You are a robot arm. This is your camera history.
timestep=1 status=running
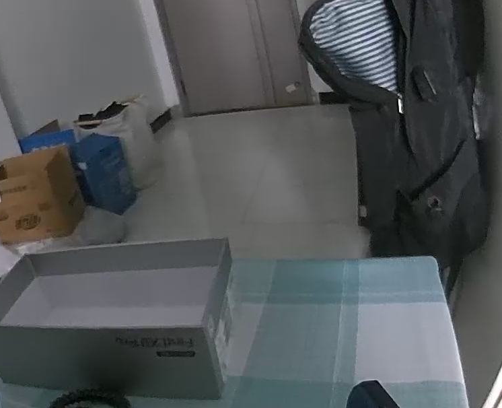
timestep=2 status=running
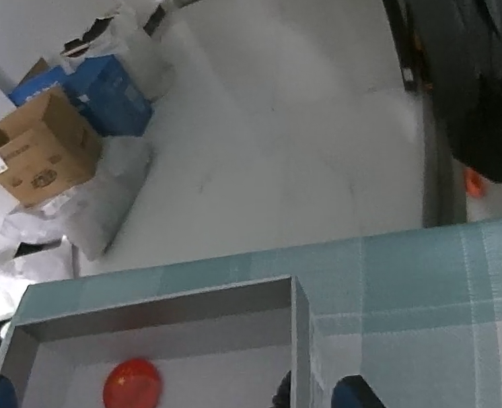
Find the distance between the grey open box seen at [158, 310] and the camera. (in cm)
20.0

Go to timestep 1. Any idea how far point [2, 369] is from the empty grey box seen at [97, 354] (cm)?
9.9

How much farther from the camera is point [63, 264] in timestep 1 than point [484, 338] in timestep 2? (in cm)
14.5

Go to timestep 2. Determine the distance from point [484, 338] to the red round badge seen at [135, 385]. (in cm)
20.1

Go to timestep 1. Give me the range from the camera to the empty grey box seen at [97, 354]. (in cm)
23.0

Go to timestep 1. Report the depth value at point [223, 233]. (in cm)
127.7

